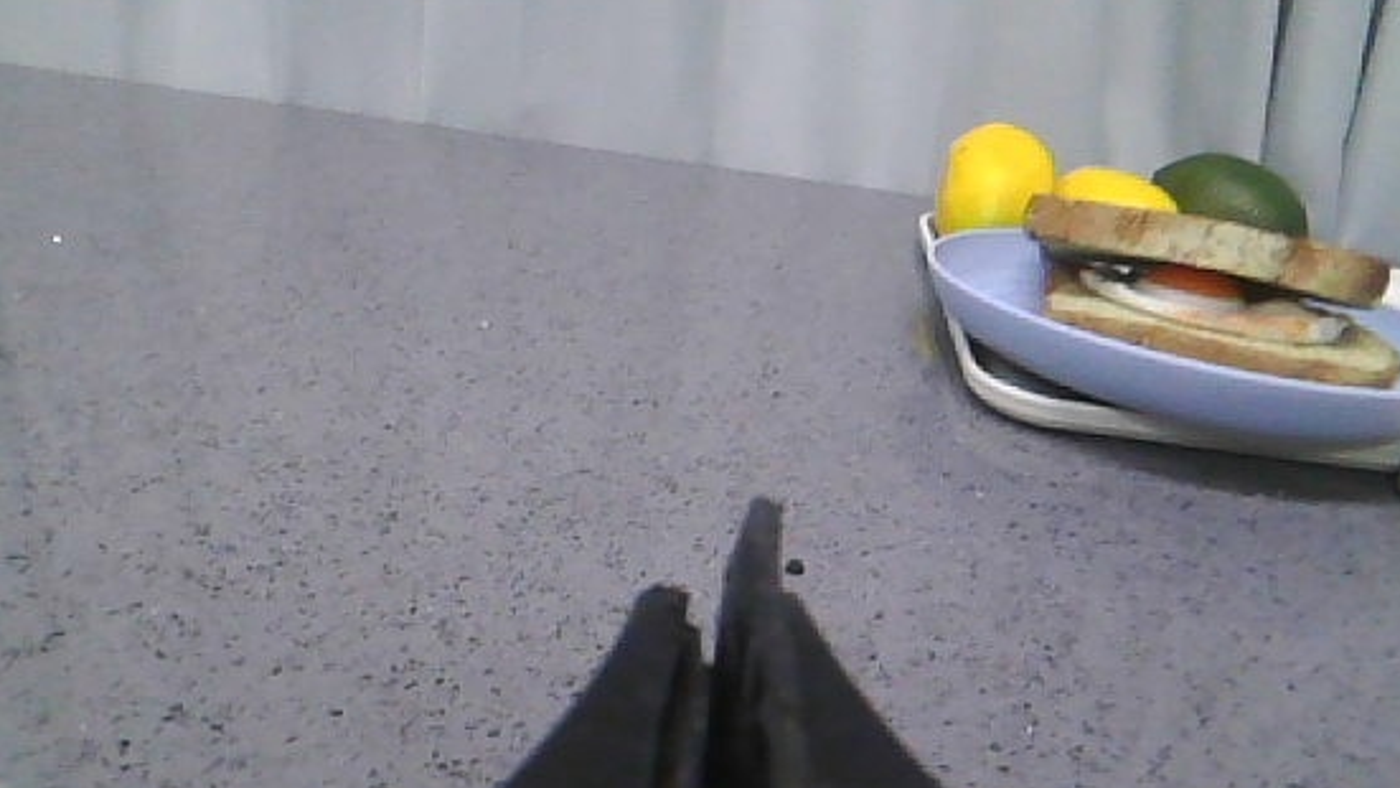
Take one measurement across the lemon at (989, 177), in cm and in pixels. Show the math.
Actual size ≈ 5.7 cm
Endpoints: (941, 177), (1053, 177)
Size in the image = 1053 − 941 = 112 px
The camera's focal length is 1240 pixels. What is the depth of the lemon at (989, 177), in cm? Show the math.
Depth = focal length × actual size ÷ size in the image = 1240 × 5.7 ÷ 112 = 63.1 cm
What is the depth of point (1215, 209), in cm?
64.2
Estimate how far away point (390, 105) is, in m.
0.784
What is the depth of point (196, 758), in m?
0.264
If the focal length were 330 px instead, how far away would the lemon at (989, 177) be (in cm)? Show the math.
Depth = focal length × actual size ÷ size in the image = 330 × 5.7 ÷ 112 = 16.8 cm
